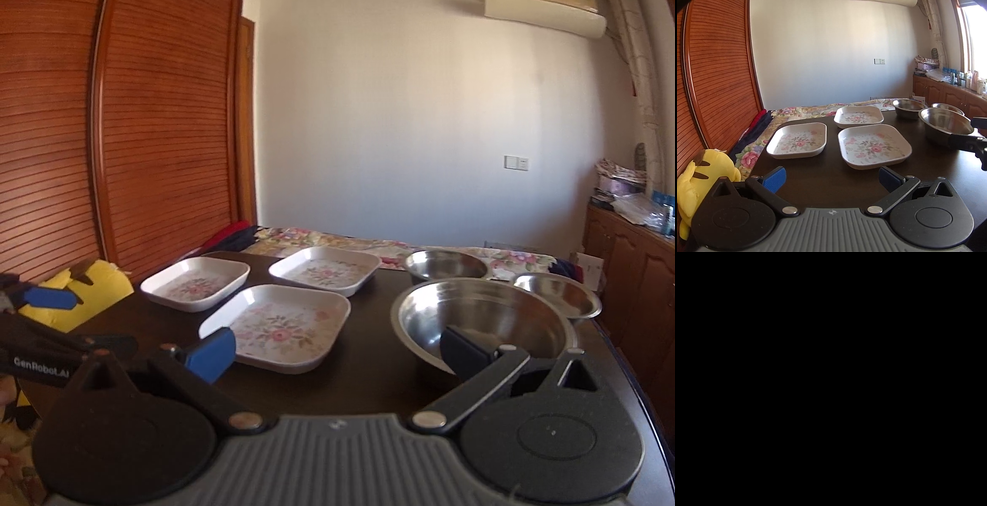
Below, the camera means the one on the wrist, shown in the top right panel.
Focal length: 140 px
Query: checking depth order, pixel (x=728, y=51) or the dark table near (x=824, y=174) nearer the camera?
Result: The dark table near (x=824, y=174) is in front.
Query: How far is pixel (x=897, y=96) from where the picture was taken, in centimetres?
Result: 209.4 centimetres or so.
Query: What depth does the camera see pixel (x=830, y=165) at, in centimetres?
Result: Depth: 27.9 centimetres.
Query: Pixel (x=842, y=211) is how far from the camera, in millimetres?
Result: Around 61 millimetres.
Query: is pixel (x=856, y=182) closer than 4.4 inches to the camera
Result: no
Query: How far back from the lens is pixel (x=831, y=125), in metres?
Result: I'd say 0.436 metres.
